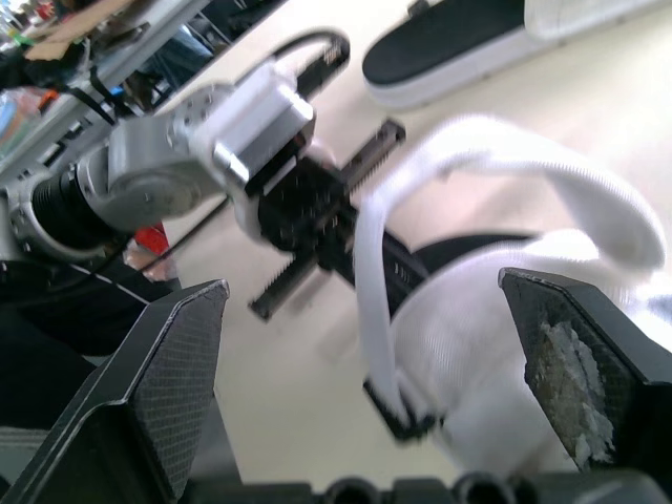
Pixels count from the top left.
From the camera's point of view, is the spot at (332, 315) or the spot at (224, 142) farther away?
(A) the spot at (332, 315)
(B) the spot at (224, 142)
A
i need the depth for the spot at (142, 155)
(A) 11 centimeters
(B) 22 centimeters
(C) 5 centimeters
B
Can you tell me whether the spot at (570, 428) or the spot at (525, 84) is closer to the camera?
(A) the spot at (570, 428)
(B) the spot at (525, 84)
A
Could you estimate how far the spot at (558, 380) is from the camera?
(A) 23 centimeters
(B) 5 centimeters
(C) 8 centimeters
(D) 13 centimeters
C
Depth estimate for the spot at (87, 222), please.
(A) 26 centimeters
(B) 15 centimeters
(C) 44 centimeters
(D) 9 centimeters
A
